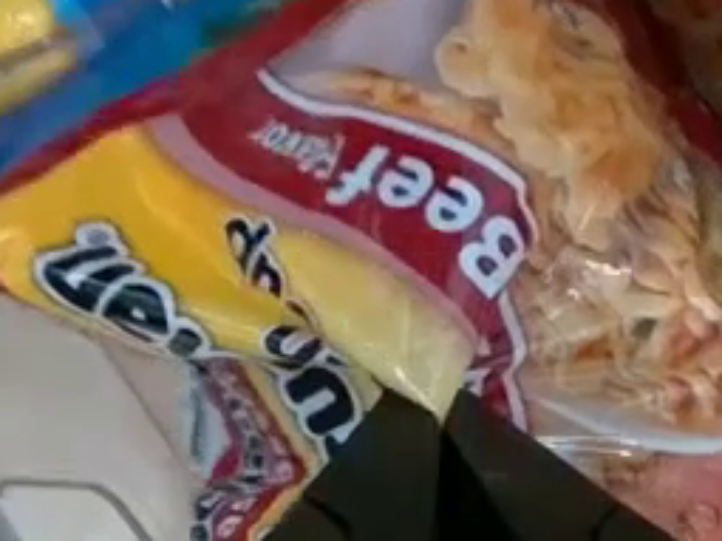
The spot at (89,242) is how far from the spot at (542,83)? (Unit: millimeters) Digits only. 60
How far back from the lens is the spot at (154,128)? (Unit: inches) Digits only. 4.5
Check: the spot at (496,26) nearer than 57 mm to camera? Nope
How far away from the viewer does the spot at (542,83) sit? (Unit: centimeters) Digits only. 11.6
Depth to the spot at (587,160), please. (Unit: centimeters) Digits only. 11.5
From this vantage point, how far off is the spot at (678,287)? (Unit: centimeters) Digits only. 11.3
